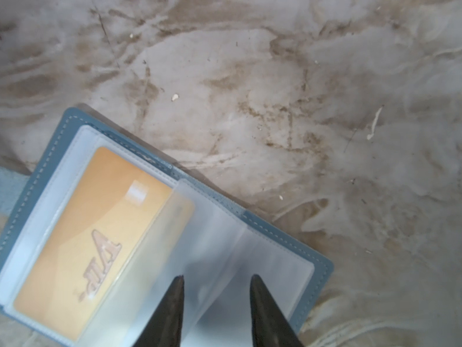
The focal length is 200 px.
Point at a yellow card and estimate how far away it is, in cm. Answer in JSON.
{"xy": [117, 199], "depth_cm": 9.6}
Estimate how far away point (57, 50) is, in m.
0.100
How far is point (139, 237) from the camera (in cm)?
9.7
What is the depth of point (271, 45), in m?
0.105
